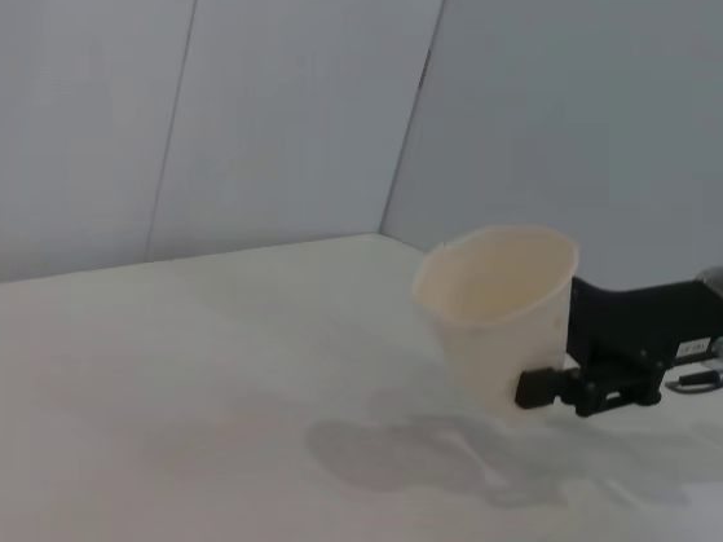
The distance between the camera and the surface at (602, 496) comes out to 47.3 cm.
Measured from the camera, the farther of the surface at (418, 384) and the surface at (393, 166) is the surface at (393, 166).
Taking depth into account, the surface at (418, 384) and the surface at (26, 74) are 32.1 cm apart.
